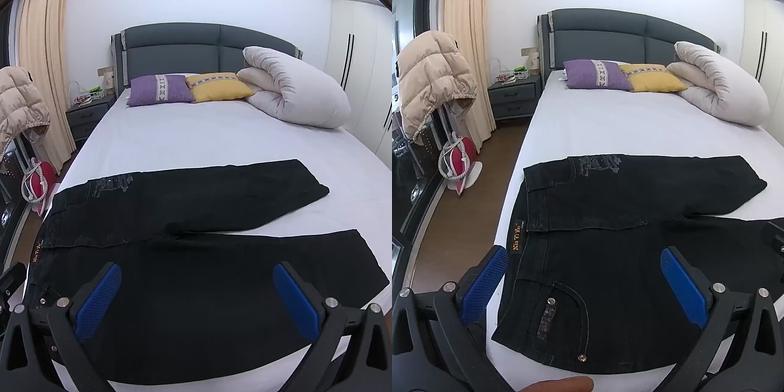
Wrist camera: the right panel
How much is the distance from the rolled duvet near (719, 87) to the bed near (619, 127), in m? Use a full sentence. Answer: The segment joining the rolled duvet near (719, 87) and the bed near (619, 127) has a length of 0.851 meters.
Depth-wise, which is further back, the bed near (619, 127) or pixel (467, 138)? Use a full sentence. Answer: Of the pair the bed near (619, 127) and pixel (467, 138), the one farther out is pixel (467, 138).
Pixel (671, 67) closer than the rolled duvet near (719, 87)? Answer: No.
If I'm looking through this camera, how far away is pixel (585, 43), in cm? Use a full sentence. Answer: In this image, the depth of pixel (585, 43) is roughly 143.0 centimeters.
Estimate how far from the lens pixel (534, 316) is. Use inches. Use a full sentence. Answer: The z-distance from the camera to pixel (534, 316) is 7.8 inches.
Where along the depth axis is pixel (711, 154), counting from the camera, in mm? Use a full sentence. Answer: Seen from the camera, pixel (711, 154) lies at a depth of 580 millimeters.
